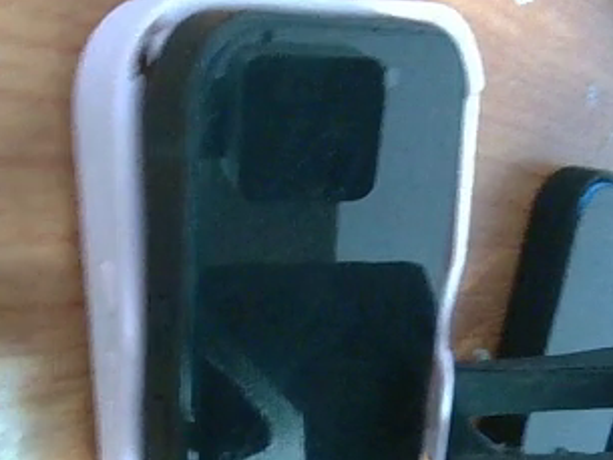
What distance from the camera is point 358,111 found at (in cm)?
11.4

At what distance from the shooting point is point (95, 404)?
10.8 cm

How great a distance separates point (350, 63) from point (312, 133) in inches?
0.46

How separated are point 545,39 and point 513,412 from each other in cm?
8.5

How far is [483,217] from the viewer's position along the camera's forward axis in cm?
18.1

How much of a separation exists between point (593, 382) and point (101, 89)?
0.124 meters

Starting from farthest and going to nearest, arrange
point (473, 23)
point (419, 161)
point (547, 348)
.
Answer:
point (547, 348)
point (473, 23)
point (419, 161)

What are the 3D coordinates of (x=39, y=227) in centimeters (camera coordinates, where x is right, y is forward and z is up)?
(-3.3, 9.8, 0.0)

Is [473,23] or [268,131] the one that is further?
[473,23]

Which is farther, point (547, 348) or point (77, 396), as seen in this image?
point (547, 348)

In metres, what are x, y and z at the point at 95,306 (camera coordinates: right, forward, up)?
(-0.028, 0.102, -0.010)

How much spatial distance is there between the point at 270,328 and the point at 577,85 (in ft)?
0.423

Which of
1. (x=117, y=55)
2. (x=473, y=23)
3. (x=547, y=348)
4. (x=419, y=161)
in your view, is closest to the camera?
(x=117, y=55)

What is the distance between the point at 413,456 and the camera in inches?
5.90

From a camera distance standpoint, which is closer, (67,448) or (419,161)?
(67,448)

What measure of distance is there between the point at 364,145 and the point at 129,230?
38 mm

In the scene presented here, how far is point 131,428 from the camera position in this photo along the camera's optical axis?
0.104 meters

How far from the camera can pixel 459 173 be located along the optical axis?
14.0cm

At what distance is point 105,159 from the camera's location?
0.095 meters

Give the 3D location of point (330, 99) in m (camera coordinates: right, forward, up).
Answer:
(0.003, 0.108, 0.017)

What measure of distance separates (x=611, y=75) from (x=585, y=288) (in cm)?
5.9

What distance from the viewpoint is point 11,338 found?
0.098m

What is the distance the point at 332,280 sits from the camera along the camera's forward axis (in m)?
0.118
